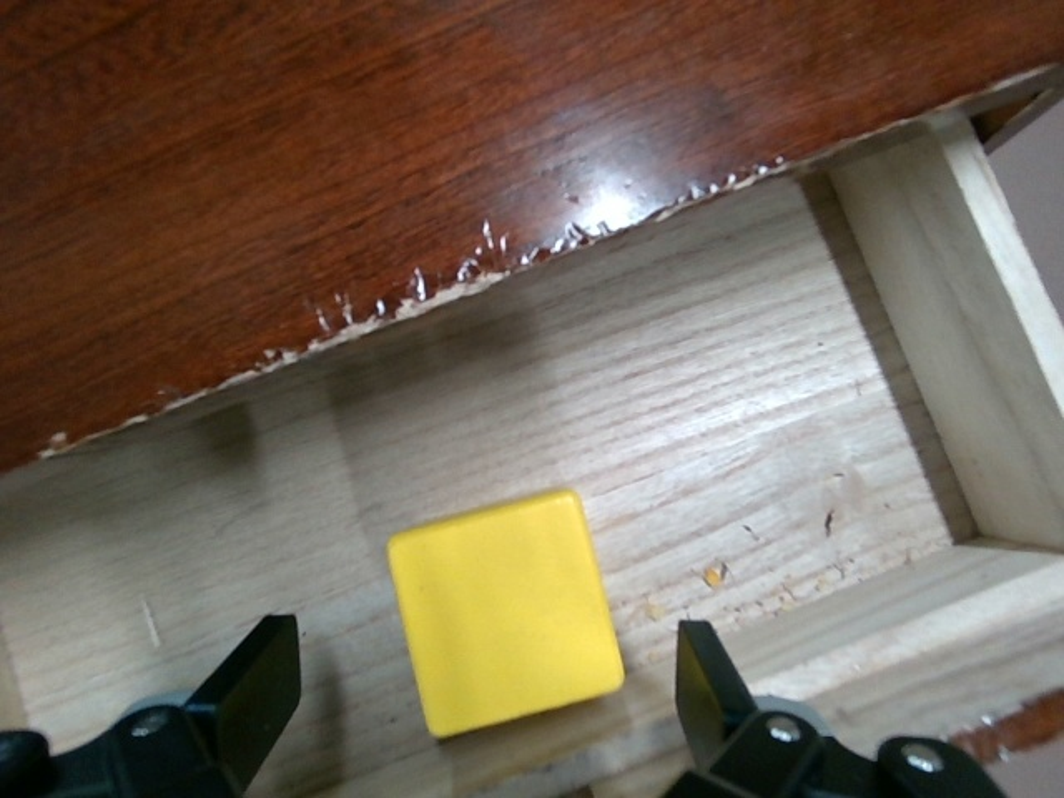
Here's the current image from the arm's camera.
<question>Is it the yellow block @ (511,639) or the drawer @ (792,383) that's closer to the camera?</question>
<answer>yellow block</answer>
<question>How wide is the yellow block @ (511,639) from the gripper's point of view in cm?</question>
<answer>4.9</answer>
